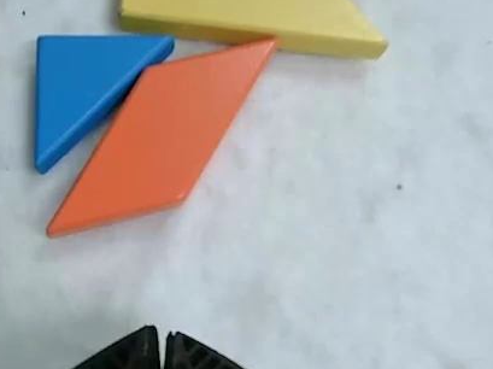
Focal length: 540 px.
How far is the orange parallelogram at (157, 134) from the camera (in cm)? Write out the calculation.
Physical span ≈ 2.5 cm
Endpoints: (119, 111), (206, 165)
Span in pixels = √((206 − 119)² + (165 − 111)²) = 102 px
Depth = focal length × physical span / span in pixels = 540 × 2.5 / 102 = 13.2 cm
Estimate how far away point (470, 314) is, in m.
0.140
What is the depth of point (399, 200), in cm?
14.3
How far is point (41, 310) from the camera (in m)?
0.136
